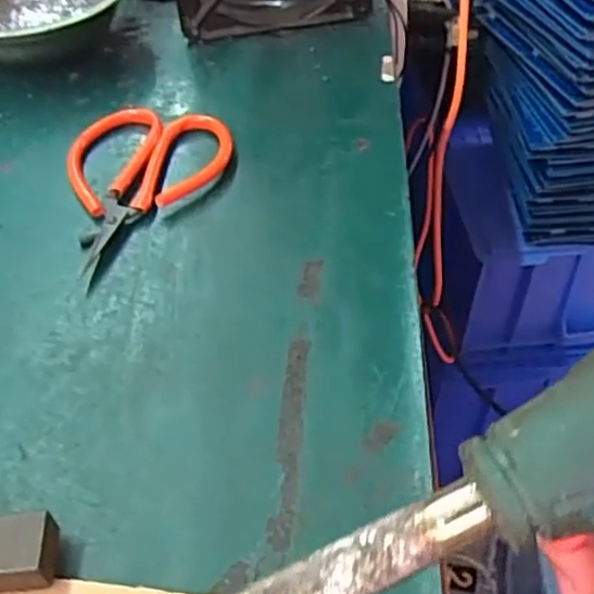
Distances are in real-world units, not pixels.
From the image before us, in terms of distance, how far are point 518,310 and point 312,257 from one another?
566 millimetres

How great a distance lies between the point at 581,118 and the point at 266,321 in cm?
47.5

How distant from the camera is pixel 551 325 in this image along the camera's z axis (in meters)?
0.858

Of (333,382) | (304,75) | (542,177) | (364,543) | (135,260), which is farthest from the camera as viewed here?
(542,177)

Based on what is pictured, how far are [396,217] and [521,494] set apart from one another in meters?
0.197

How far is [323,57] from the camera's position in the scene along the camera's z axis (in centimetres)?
43.0

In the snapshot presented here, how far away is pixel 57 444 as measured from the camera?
10.28 inches

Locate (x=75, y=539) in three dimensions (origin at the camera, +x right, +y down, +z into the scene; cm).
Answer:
(-7.3, 7.9, 23.8)

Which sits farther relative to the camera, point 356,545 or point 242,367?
point 242,367

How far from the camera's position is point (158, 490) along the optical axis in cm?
24.7

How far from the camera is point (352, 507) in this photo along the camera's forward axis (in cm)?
24.2

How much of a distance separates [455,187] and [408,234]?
0.473 metres

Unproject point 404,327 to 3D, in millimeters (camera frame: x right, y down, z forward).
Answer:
(43, 12, 292)

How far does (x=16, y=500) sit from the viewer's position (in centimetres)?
24.7

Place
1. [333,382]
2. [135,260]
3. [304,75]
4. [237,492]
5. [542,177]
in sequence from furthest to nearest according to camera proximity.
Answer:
[542,177] > [304,75] > [135,260] > [333,382] > [237,492]

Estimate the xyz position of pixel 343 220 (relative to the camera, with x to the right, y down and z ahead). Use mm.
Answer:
(22, -35, 336)

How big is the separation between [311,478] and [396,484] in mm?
29

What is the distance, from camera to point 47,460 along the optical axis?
0.257m

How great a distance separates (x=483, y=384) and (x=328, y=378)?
65.7cm

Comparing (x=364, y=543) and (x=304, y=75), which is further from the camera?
(x=304, y=75)

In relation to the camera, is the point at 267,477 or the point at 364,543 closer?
the point at 364,543

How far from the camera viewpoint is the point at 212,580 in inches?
8.90

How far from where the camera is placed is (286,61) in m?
0.431
